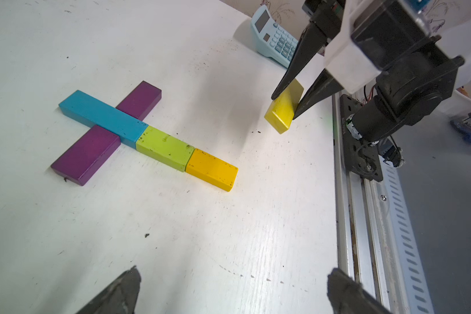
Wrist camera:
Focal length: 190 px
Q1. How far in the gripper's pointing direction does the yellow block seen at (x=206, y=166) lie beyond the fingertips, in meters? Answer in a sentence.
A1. Measured along the approach axis, the fingertips are short of the yellow block seen at (x=206, y=166) by 0.145 meters.

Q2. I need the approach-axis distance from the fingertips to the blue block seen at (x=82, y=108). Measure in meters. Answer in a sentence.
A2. For the fingertips to be even with the blue block seen at (x=82, y=108), the arm must advance 0.161 meters.

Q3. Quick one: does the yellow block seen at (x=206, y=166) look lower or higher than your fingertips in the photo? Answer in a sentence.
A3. The yellow block seen at (x=206, y=166) is higher in the photo.

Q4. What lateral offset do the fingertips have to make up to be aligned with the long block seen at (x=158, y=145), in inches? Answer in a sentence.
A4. The TCP must translate sideways to align with the long block seen at (x=158, y=145), by 3.4 inches left.

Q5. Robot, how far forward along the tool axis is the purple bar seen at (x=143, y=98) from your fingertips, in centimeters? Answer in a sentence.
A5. In the pointing direction, the distance still to close between the jaws and the purple bar seen at (x=143, y=98) is 20.2 centimeters.

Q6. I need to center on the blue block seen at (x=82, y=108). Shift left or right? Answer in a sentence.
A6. Horizontally, the blue block seen at (x=82, y=108) is offset from the gripper to the left.

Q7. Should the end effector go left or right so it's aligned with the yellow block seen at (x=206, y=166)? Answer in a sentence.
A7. Relative to the gripper, the yellow block seen at (x=206, y=166) is on the left.

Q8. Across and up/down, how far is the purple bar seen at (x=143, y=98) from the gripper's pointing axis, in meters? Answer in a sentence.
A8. The in-plane displacement from the gripper axis to the purple bar seen at (x=143, y=98) amounts to 0.117 meters left and 0.052 meters up.

